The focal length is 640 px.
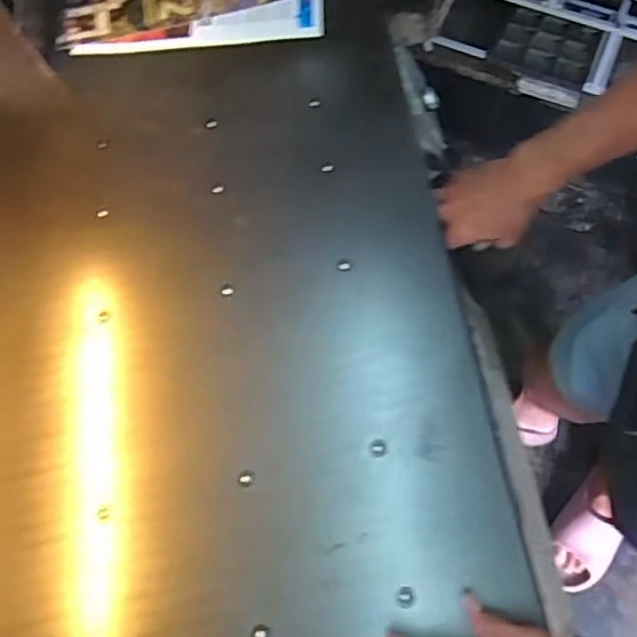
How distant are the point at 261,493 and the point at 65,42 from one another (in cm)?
57.2

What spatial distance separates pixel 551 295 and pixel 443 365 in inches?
40.32

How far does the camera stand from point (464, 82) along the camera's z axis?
5.702 feet

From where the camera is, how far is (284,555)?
1.912 feet

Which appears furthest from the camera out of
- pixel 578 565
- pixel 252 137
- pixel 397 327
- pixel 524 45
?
pixel 524 45

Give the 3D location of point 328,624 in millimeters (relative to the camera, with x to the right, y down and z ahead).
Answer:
(16, 236, 569)

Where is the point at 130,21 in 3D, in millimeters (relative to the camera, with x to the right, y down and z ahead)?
(-228, -370, 779)

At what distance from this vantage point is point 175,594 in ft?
1.936

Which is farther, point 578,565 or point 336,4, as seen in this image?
point 578,565

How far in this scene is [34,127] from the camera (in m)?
0.751

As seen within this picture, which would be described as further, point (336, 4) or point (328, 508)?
point (336, 4)

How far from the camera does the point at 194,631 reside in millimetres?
581

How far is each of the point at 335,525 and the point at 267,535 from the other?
2.25 inches

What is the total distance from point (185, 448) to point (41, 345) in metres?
0.183

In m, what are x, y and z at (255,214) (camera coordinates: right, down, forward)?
(-0.061, -0.112, 0.672)

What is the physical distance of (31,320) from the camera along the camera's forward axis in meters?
0.687

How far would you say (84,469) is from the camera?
25.07 inches

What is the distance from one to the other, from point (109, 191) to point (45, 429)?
0.783 ft

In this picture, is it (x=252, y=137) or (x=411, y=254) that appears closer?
(x=411, y=254)

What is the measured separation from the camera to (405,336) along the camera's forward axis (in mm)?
614

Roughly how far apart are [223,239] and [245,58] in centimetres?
23.7

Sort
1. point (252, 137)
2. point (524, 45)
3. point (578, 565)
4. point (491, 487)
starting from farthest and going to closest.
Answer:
1. point (524, 45)
2. point (578, 565)
3. point (252, 137)
4. point (491, 487)

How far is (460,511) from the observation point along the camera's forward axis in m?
0.563
